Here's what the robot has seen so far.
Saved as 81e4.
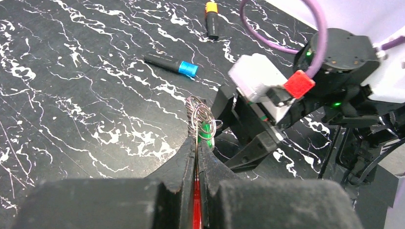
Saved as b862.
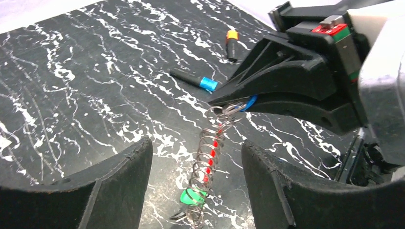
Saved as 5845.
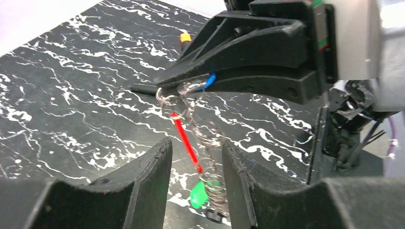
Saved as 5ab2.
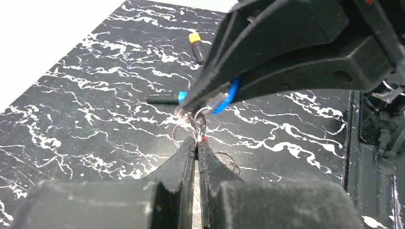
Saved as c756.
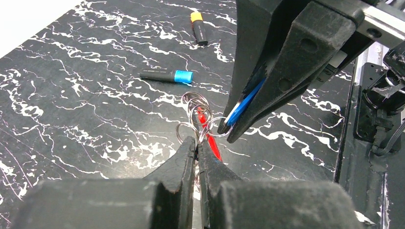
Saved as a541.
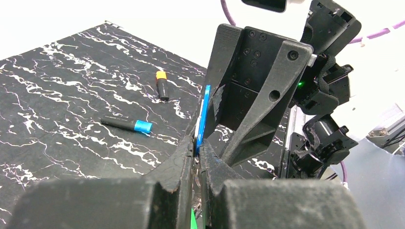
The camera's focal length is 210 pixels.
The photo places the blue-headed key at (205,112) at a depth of 132 mm.
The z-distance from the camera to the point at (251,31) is 179 mm.
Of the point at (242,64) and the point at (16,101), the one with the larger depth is the point at (16,101).
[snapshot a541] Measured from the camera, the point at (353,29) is 233 mm away.
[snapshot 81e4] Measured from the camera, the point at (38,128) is 322 mm away.
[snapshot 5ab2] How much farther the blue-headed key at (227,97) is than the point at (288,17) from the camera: 54 mm.
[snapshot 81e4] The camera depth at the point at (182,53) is 441 mm.
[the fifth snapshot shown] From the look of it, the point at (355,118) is 386 mm from the camera.
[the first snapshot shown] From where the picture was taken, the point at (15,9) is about 420 mm away.
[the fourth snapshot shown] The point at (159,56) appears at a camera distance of 542 mm.
